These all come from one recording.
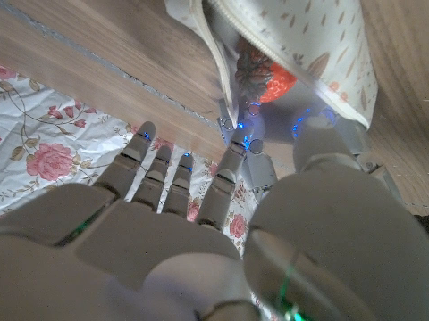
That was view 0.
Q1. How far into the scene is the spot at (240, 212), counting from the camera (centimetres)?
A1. 74.5

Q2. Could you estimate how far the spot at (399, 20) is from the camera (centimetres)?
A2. 11.6

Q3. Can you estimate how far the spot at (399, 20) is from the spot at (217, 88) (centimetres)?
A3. 14.6

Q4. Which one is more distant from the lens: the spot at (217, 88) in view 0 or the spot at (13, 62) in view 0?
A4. spot at (13, 62) in view 0

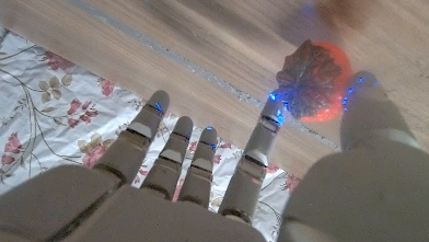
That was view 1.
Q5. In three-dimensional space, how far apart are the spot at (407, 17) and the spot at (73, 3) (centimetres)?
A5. 28.1

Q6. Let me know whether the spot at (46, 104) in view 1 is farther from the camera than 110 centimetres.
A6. no

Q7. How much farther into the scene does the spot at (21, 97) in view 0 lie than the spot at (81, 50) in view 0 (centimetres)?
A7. 14.8

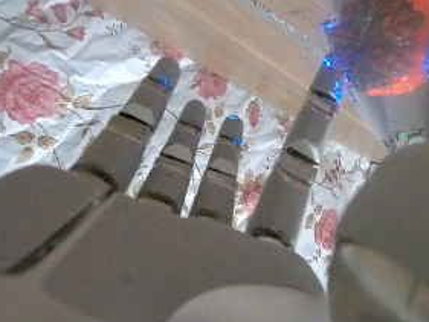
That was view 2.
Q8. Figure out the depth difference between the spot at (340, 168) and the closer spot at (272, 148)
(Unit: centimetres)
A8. 10.1

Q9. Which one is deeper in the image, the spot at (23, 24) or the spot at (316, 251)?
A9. spot at (316, 251)

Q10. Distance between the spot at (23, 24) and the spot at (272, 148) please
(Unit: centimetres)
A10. 42.6

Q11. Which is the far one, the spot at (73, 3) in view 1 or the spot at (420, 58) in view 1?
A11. spot at (73, 3) in view 1

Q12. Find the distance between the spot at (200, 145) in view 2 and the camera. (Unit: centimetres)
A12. 57.8

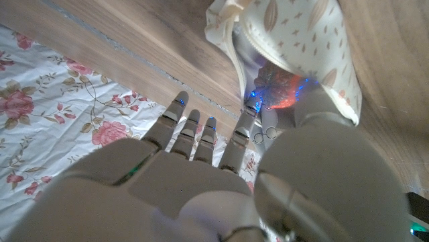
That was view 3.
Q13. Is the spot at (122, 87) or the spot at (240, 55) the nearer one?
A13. spot at (240, 55)

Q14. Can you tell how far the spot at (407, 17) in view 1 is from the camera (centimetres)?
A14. 12.7

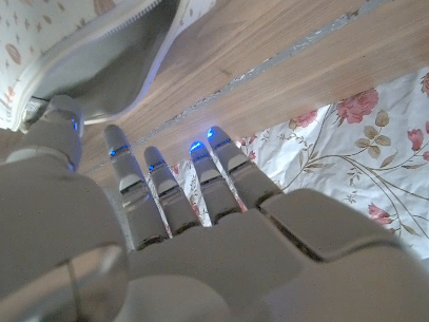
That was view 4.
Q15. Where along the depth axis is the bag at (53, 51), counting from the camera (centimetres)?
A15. 12.2

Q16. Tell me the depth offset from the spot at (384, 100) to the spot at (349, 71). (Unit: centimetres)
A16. -8.7

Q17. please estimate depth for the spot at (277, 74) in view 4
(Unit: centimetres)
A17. 29.3

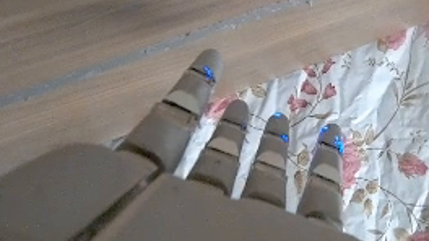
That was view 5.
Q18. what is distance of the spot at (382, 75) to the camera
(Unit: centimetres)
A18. 51.4

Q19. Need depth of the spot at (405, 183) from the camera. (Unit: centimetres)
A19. 49.4

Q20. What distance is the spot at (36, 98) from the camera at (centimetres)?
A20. 29.1

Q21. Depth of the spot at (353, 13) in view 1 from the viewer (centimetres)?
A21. 13.8

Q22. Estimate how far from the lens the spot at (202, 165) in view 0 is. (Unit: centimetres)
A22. 64.6

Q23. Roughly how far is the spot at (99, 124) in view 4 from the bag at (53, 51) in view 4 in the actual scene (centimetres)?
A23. 18.8

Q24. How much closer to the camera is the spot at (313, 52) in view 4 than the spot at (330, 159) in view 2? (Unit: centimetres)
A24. 46.1

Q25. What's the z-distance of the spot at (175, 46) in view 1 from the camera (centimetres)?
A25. 25.4

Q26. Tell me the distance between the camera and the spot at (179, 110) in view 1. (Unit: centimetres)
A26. 47.6

